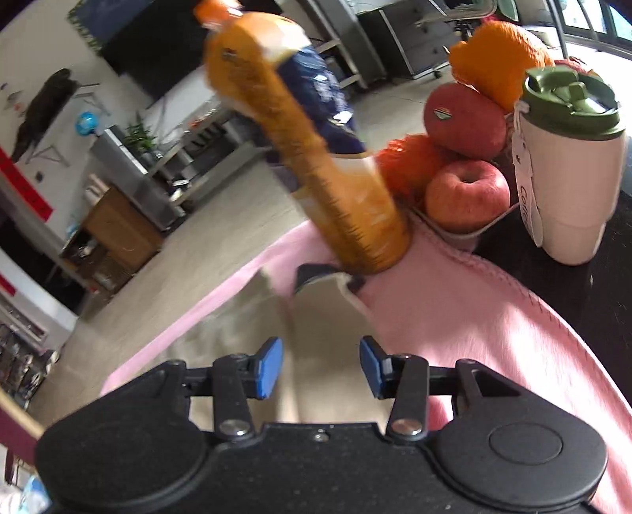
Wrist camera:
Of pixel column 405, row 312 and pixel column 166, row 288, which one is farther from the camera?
Pixel column 166, row 288.
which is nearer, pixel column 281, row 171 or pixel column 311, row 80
Pixel column 311, row 80.
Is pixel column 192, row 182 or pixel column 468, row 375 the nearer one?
Pixel column 468, row 375.
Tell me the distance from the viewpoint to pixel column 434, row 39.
146.3 centimeters.
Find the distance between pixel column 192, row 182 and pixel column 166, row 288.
87.6 centimeters.
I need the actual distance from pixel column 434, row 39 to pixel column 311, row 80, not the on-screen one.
213.2 centimeters.
